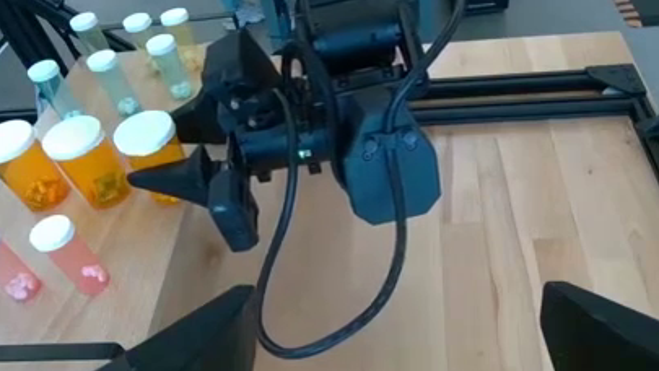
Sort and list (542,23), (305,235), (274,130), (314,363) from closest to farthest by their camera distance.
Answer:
1. (274,130)
2. (314,363)
3. (305,235)
4. (542,23)

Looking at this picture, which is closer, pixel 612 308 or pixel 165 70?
pixel 612 308

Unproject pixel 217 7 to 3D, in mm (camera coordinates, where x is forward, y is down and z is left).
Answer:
(2715, -883, 554)

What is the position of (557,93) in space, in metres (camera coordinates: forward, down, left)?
(0.673, -0.118, -0.294)

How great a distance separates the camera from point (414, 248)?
21.66 inches

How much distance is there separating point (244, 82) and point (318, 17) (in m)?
0.063

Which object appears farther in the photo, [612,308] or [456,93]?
[456,93]

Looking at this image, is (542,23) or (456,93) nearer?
(456,93)

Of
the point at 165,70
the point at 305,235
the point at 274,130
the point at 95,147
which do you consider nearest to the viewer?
the point at 274,130

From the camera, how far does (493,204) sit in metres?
0.574

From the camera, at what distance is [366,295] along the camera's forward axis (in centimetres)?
51.8

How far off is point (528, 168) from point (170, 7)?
2.576 meters

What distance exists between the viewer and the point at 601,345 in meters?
0.081

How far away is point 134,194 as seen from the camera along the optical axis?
455 mm

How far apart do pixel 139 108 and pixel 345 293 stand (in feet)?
0.913

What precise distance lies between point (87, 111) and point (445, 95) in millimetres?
431

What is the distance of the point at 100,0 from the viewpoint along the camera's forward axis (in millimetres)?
2964

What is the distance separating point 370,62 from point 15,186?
1.007 ft

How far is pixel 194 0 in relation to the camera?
2.798 meters

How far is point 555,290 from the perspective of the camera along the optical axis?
99 millimetres

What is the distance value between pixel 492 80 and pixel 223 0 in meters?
2.153

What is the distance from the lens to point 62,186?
1.511 ft

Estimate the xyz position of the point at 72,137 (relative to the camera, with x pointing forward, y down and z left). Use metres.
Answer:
(0.416, -0.036, 0.196)
